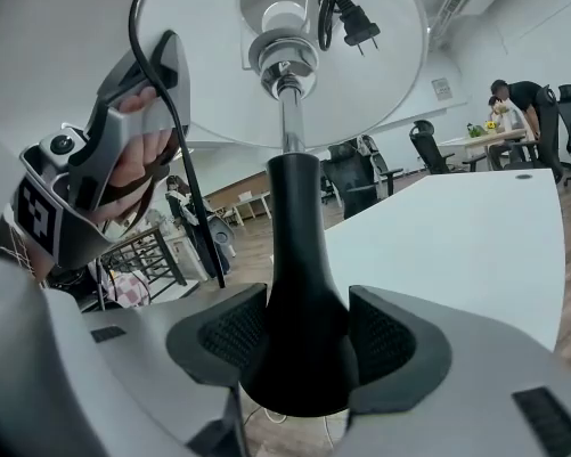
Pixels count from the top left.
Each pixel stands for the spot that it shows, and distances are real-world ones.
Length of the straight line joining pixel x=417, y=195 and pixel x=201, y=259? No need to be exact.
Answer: 2.8 m
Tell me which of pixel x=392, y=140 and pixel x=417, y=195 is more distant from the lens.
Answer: pixel x=392, y=140
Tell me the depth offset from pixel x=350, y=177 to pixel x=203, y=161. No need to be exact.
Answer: 4.1 m
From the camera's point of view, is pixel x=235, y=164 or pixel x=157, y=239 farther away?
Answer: pixel x=235, y=164
